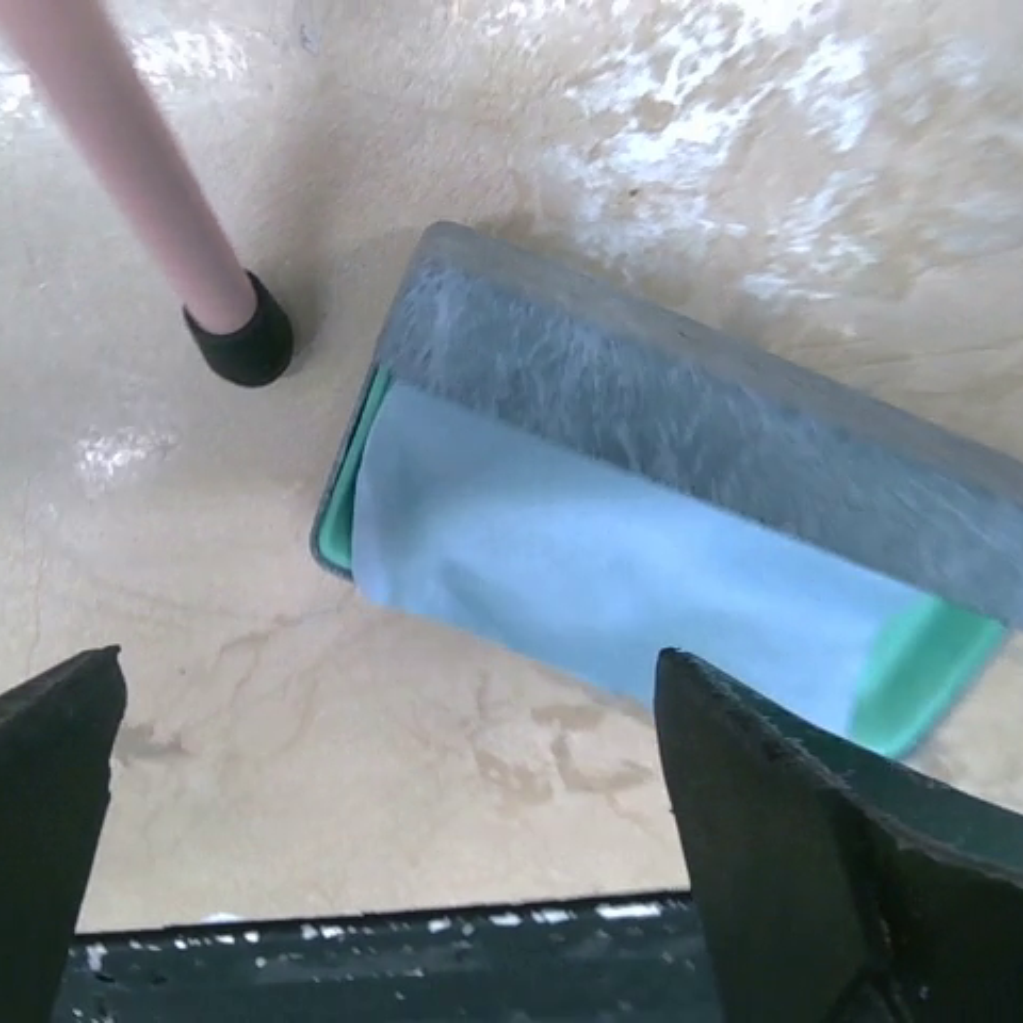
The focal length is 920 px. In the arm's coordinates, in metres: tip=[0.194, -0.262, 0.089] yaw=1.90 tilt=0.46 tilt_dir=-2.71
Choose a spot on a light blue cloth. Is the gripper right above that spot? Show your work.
Light blue cloth: at (518, 542)
Going straight down, the gripper lands at: (412, 523)
Gap right in the image ≈ 0.024 m
Gap up in the image ≈ -0.006 m
Image right, in the arm's axes = (cos(yaw), sin(yaw)) = (cos(1.90), sin(1.90)) = (-0.323, 0.946)
Image up, in the arm's axes = (-sin(yaw), cos(yaw)) = (-0.946, -0.323)
Move = gap right × image right + gap up × image up = 0.024 × (-0.323, 0.946) + (-0.006) × (-0.946, -0.323) = (-0.002, 0.025) m
Target = tip + move = (0.194, -0.262) + (-0.002, 0.025) = (0.192, -0.237) m
Length of the move = √((-0.002)² + 0.025²) = 0.025 m
Lined up (within 0.02 m)? 0.025 ≥ 0.02, so no
